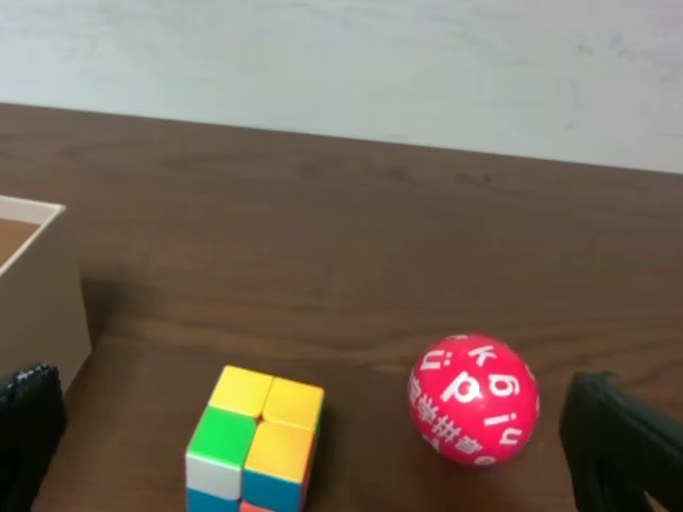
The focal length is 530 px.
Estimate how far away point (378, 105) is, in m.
0.595
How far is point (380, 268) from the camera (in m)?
0.410
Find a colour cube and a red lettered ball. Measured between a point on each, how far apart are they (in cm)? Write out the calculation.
Colour cube: at (253, 444), depth ≈ 21.6 cm
Red lettered ball: at (475, 400), depth ≈ 24.1 cm
Gap across the image ≈ 9.9 cm
Depth gap = 24.1 - 21.6 = 2.5 cm
Distance = √(gap across the image² + depth gap²) = √(9.9² + 2.5²) = 10.2 cm
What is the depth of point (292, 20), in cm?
55.1
